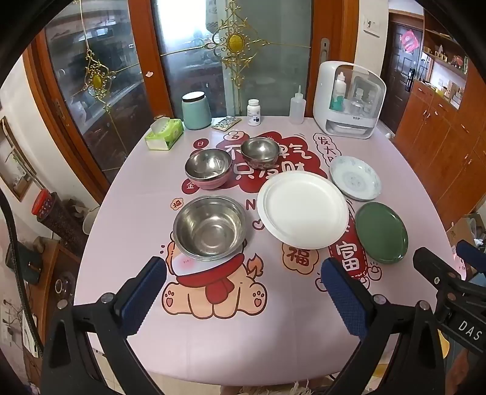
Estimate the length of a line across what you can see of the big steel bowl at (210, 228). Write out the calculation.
Actual size ≈ 15.1 cm
Edge pixels: (172, 231), (246, 224)
Size in the image = sqrt((246 - 172)^2 + (231 - 224)^2) = 74 px
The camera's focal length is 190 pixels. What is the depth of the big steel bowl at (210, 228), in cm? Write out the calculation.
Depth = focal length * actual size / size in the image = 190 * 15.1 / 74 = 38.8 cm
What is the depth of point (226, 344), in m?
0.270
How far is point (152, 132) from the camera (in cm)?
60.6
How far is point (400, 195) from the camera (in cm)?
44.8
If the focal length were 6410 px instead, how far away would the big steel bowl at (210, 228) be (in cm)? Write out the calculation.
Depth = focal length * actual size / size in the image = 6410 * 15.1 / 74 = 1308.0 cm
